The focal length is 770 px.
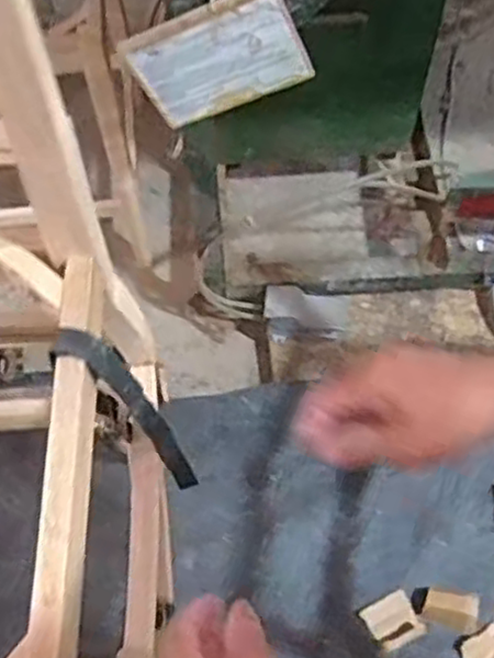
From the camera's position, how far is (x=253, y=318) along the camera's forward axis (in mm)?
1537

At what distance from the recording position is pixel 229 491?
145.8 centimetres

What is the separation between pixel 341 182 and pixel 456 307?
1.410 feet

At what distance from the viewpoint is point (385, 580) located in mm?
1384

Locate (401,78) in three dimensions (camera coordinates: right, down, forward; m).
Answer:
(0.280, -0.455, 1.459)

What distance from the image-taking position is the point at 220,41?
1008 millimetres

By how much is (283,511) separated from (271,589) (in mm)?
147

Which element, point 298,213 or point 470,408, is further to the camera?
point 298,213

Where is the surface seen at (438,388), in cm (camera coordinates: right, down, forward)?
(12.5, 3.9, 50.6)

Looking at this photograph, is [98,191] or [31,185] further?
[98,191]

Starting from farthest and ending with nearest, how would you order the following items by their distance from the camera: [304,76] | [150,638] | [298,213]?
[298,213]
[304,76]
[150,638]

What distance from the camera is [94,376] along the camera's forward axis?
662 millimetres

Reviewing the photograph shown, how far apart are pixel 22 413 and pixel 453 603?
80.1cm

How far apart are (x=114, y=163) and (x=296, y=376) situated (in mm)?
539

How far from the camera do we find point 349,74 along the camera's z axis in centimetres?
144.3

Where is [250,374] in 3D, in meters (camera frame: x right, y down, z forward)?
(0.008, 0.101, 1.686)

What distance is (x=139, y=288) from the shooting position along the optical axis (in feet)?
5.382

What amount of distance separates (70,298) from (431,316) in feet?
3.502

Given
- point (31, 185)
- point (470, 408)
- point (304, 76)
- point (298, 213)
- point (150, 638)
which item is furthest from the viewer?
point (298, 213)

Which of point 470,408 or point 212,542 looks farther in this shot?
point 212,542

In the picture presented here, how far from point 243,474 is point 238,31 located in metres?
0.811

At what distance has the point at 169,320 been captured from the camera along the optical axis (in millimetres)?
1637

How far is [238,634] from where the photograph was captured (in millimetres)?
464
